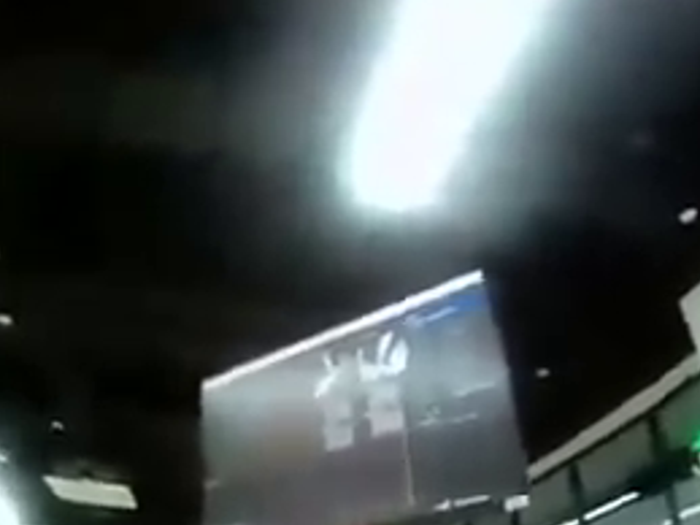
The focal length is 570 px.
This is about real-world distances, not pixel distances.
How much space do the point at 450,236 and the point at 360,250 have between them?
0.408 m

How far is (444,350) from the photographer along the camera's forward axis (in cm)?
78.7

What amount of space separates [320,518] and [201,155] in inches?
67.60

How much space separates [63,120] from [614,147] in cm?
220.8

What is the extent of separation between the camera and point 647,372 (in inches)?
133.98

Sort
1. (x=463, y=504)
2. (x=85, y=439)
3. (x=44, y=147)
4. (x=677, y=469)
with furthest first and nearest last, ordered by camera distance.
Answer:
(x=85, y=439) → (x=677, y=469) → (x=44, y=147) → (x=463, y=504)

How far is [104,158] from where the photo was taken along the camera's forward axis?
7.117 ft

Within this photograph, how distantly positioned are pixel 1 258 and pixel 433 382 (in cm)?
257.6

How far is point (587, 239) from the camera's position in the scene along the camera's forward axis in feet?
8.310

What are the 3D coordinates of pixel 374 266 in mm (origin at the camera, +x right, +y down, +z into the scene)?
(114, 20, 2684)

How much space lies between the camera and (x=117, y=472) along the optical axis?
4321 mm

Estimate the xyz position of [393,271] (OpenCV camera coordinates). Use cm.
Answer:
(20.5, 4.5, 271.1)

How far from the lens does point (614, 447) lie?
12.601ft

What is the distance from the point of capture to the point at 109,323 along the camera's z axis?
292.6 cm

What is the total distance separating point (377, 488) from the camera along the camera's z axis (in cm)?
74.6

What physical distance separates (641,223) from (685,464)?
1869 millimetres

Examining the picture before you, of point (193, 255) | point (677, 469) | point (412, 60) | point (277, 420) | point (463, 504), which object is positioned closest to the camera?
point (463, 504)

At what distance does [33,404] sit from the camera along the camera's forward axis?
3.512 meters

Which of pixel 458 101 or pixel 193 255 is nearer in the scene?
pixel 458 101

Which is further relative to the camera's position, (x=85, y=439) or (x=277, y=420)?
(x=85, y=439)

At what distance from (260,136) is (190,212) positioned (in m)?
0.505

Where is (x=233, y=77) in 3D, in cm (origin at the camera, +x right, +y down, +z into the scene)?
(-41.5, -67.2, 195.6)

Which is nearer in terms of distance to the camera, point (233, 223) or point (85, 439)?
point (233, 223)
